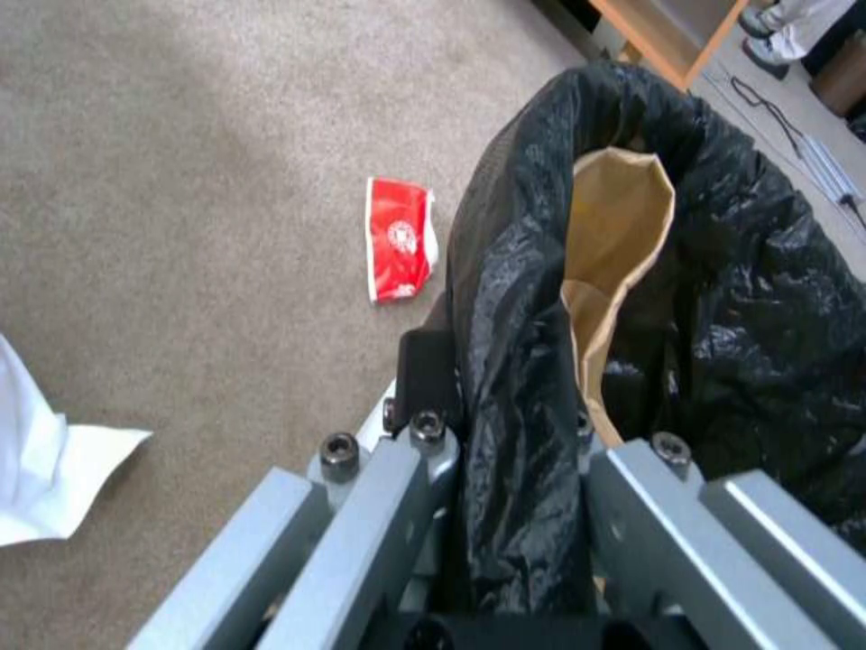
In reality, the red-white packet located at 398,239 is 95mm wide.
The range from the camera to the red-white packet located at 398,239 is 610mm.
